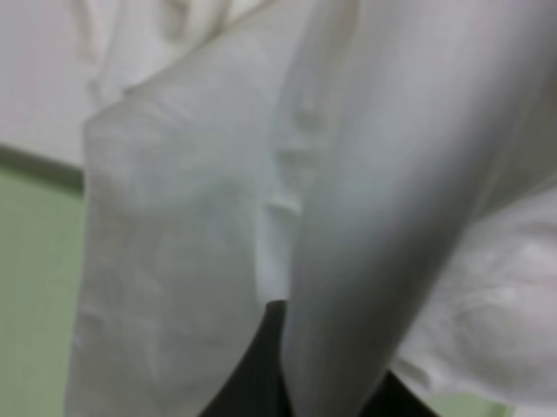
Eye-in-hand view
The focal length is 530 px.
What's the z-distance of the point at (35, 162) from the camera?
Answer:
Around 25.0 cm.
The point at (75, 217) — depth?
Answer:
Around 25.6 cm.
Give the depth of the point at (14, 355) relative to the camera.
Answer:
Around 30.1 cm.
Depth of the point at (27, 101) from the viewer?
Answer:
Around 23.5 cm.
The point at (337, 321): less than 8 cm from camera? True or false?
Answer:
False.
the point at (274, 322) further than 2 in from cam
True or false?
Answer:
True.
